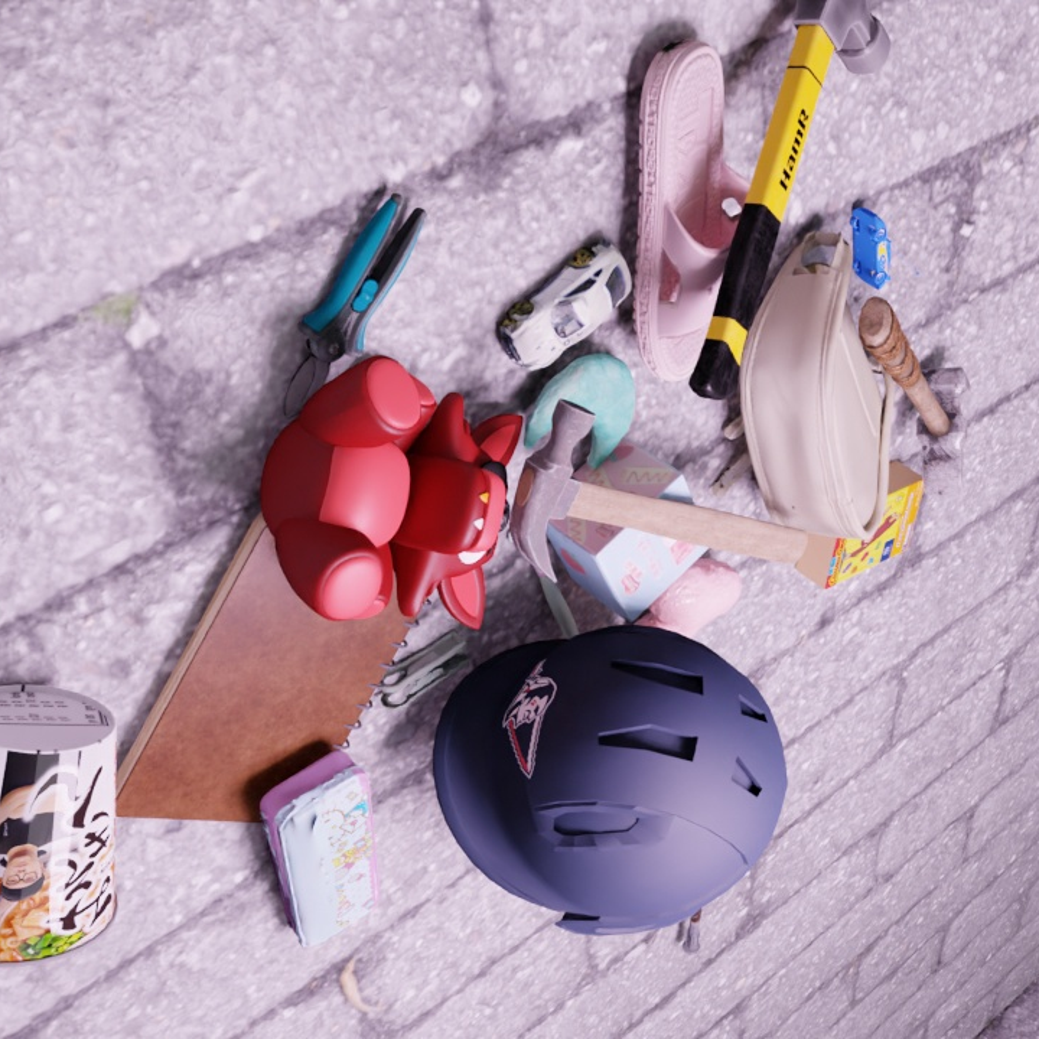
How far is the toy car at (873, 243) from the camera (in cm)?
111.0
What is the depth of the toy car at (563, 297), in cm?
90.3
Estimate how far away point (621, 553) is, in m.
0.985
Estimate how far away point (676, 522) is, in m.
0.966
